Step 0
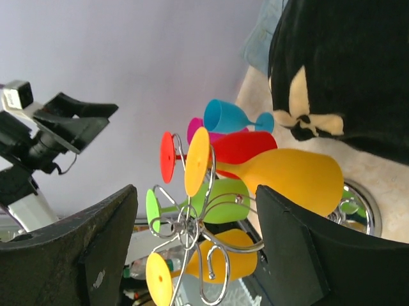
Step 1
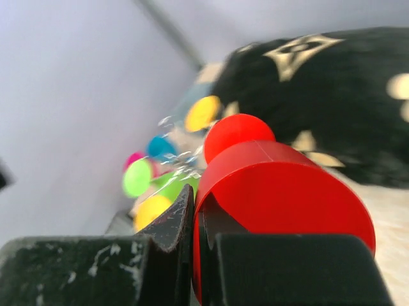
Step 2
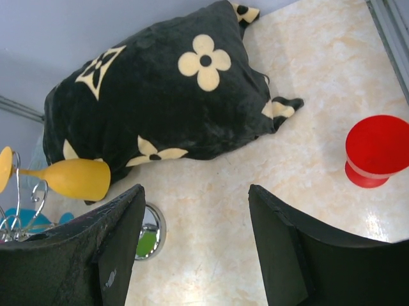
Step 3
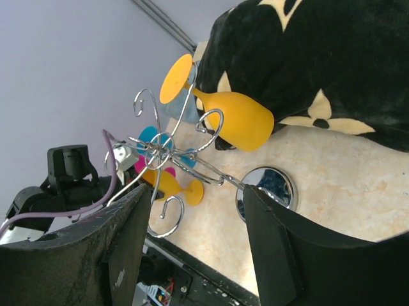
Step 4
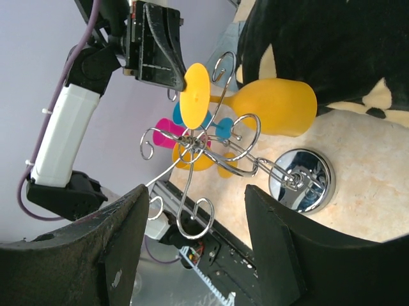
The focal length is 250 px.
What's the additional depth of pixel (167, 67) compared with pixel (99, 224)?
~23.6 cm
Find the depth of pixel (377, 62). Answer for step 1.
~45.2 cm
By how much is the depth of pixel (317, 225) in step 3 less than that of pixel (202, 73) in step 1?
98.2 cm
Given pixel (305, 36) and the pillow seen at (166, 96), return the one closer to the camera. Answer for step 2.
the pillow seen at (166, 96)
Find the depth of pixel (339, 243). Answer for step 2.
~6.5 cm
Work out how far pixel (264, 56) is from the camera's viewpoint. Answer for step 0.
~64.2 cm
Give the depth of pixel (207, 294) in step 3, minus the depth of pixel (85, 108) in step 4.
18.2 cm
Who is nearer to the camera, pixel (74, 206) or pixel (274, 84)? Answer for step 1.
pixel (274, 84)
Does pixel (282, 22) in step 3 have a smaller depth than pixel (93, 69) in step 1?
yes
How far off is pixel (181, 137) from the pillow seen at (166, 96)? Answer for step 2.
~9.5 cm
